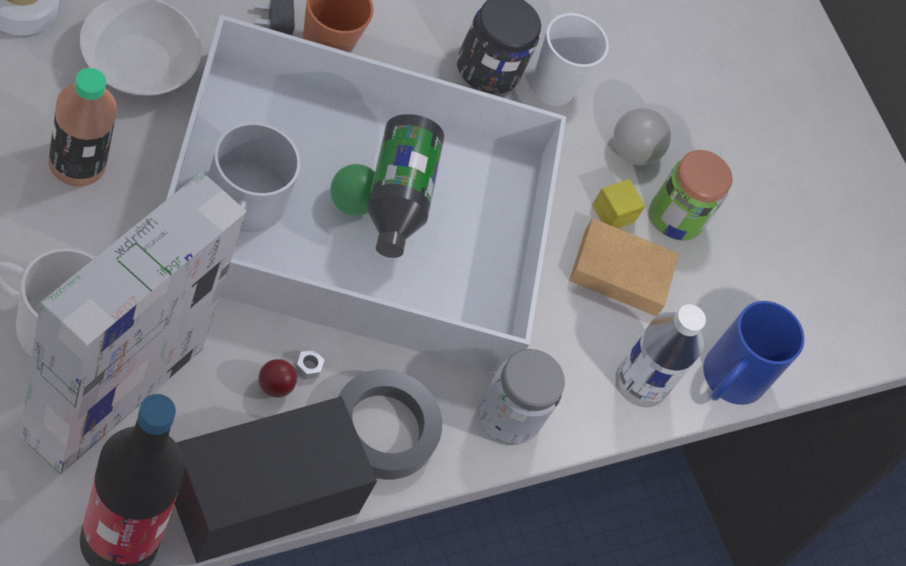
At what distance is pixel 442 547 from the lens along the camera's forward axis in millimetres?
2824

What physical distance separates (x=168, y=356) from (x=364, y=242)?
298 millimetres

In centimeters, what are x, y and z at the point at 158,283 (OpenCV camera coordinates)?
(-25.9, 0.0, 168.3)

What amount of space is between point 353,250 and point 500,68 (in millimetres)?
284

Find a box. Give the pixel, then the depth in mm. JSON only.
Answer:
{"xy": [272, 478], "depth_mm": 1835}

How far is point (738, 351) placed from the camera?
80.44 inches

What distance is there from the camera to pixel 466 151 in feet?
7.157

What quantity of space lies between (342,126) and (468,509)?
889mm

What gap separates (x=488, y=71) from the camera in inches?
86.23

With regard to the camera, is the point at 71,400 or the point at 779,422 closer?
the point at 71,400

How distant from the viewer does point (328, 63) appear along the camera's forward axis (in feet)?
6.989

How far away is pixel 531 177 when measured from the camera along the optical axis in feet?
7.177

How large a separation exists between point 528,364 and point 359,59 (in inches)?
16.06

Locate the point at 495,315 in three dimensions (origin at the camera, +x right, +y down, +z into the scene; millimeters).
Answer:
(47, 36, 2086)

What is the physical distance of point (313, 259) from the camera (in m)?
2.061

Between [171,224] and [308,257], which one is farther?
[308,257]

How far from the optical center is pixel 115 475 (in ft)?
5.480

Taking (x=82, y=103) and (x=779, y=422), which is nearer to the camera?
(x=82, y=103)

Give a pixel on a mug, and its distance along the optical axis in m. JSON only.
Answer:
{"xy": [743, 366], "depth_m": 2.033}
